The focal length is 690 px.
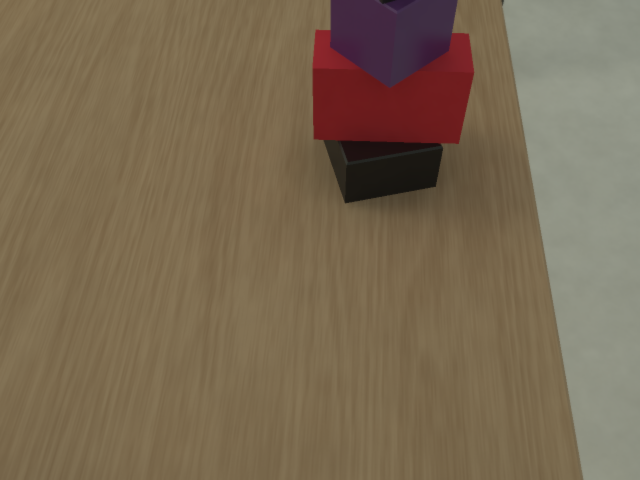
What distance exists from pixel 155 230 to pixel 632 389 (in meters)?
1.008

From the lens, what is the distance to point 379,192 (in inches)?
15.83

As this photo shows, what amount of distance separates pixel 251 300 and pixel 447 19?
0.174 m

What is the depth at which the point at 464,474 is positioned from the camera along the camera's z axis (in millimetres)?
307

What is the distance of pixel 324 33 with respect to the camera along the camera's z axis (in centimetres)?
36.5

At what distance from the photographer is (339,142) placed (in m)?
0.387

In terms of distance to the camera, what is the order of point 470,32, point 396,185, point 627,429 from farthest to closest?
point 627,429 → point 470,32 → point 396,185

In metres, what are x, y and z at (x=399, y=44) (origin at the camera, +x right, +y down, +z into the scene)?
(0.037, -0.091, 0.320)

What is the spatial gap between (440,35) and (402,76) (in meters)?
0.028

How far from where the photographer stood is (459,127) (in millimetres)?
375

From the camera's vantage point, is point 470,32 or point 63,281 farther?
point 470,32

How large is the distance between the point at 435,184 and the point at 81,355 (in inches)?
8.63

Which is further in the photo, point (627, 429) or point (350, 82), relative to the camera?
point (627, 429)

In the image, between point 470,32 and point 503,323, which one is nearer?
point 503,323

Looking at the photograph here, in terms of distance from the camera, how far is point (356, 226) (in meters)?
0.394

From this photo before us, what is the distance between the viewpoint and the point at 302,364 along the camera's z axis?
341 millimetres

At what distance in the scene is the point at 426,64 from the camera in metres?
0.347

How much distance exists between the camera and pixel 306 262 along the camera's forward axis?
378mm

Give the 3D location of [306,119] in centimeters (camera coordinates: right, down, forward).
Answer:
(-0.9, -7.9, 44.8)

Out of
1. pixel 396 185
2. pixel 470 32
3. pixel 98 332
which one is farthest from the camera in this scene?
pixel 470 32

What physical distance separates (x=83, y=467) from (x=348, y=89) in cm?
22.4

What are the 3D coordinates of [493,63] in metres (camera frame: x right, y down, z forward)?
(0.122, -0.124, 0.482)
